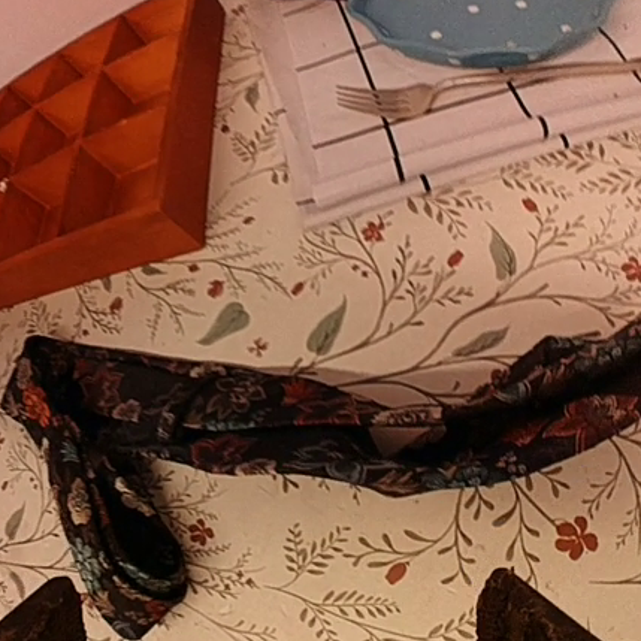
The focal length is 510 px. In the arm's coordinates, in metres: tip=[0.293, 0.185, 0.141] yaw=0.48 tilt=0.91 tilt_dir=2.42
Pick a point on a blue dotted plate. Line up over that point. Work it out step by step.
Blue dotted plate: at (474, 27)
Going straight down, the gripper lands at: (406, 563)
Gap right in the image ≈ 0.093 m
Gap up in the image ≈ 0.304 m
Image right, in the arm's axes = (cos(yaw), sin(yaw)) = (cos(0.48), sin(0.48)) = (0.887, 0.462)
Image up, in the arm's axes = (-sin(yaw), cos(yaw)) = (-0.462, 0.887)
Move = gap right * image right + gap up * image up = 0.093 * (0.887, 0.462) + 0.304 * (-0.462, 0.887) = (-0.058, 0.313) m
New position = tip + move = (0.293, 0.185) + (-0.058, 0.313) = (0.235, 0.498) m
Distance to move = sqrt((-0.058)^2 + 0.313^2) = 0.318 m
Lined up before the move (within 0.02 m)? 0.318 >= 0.02, so no
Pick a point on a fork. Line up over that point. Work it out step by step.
Fork: at (408, 102)
Going straight down, the gripper lands at: (406, 563)
Gap right in the image ≈ 0.035 m
Gap up in the image ≈ 0.253 m
Image right, in the arm's axes = (cos(yaw), sin(yaw)) = (cos(0.48), sin(0.48)) = (0.887, 0.462)
Image up, in the arm's axes = (-sin(yaw), cos(yaw)) = (-0.462, 0.887)
Move = gap right * image right + gap up * image up = 0.035 * (0.887, 0.462) + 0.253 * (-0.462, 0.887) = (-0.086, 0.241) m
New position = tip + move = (0.293, 0.185) + (-0.086, 0.241) = (0.207, 0.426) m
Distance to move = sqrt((-0.086)^2 + 0.241^2) = 0.256 m
Lined up before the move (within 0.02 m)? 0.256 >= 0.02, so no
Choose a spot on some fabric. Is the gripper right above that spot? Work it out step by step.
Fabric: at (109, 411)
Going straight down, the gripper lands at: (406, 563)
Gap right in the image ≈ -0.161 m
Gap up in the image ≈ 0.086 m
Image right, in the arm's axes = (cos(yaw), sin(yaw)) = (cos(0.48), sin(0.48)) = (0.887, 0.462)
Image up, in the arm's axes = (-sin(yaw), cos(yaw)) = (-0.462, 0.887)
Move = gap right * image right + gap up * image up = -0.161 * (0.887, 0.462) + 0.086 * (-0.462, 0.887) = (-0.183, 0.002) m
New position = tip + move = (0.293, 0.185) + (-0.183, 0.002) = (0.110, 0.187) m
Distance to move = sqrt((-0.183)^2 + 0.002^2) = 0.183 m
Lined up (within 0.02 m)? 0.183 >= 0.02, so no
